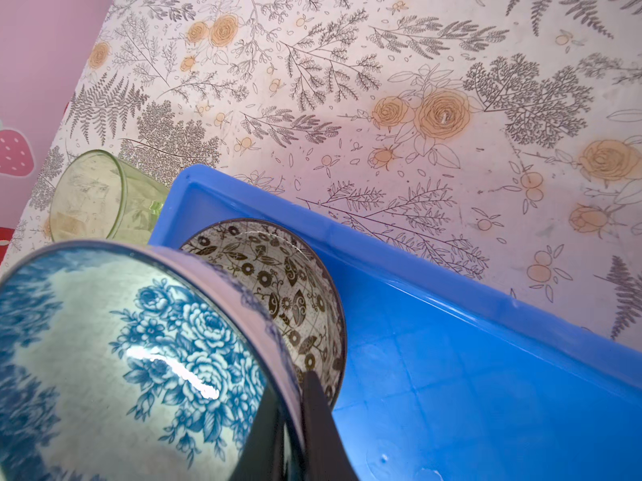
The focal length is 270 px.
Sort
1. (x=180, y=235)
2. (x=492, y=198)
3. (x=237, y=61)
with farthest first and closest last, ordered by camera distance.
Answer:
1. (x=237, y=61)
2. (x=492, y=198)
3. (x=180, y=235)

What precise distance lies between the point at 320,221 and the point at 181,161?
232 millimetres

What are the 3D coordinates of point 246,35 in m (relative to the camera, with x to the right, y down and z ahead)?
(-0.085, -0.217, 0.292)

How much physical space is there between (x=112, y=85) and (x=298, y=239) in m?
0.39

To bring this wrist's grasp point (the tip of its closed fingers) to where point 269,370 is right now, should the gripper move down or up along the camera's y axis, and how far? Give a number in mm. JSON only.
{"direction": "up", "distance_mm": 17}

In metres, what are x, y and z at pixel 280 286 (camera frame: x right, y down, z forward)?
(-0.029, 0.029, 0.184)

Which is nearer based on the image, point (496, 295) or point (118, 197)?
point (496, 295)

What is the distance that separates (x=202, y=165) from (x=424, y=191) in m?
0.17

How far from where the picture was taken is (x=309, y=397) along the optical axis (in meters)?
0.08

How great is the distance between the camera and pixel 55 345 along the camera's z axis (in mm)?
95

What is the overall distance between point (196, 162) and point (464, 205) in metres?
0.26

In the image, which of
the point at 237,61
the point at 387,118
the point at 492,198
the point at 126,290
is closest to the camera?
the point at 126,290

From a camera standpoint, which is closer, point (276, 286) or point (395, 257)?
point (395, 257)

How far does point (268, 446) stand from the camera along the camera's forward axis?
0.06 metres

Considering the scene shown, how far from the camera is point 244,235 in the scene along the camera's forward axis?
0.522 ft

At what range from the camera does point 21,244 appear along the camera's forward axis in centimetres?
34.3

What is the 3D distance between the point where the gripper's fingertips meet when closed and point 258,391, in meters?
0.03

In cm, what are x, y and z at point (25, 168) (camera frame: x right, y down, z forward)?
(-47.6, -10.8, 38.5)

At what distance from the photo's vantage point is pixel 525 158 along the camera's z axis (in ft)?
0.69

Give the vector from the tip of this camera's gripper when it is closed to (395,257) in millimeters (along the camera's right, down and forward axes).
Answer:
(43, -41, 31)

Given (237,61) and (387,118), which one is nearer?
(387,118)

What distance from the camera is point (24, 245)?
341mm

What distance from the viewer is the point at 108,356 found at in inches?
4.37

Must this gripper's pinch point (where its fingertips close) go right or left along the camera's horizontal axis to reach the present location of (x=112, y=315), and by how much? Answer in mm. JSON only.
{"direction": "left", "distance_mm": 78}

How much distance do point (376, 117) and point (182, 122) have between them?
0.717 ft

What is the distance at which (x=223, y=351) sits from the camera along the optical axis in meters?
0.12
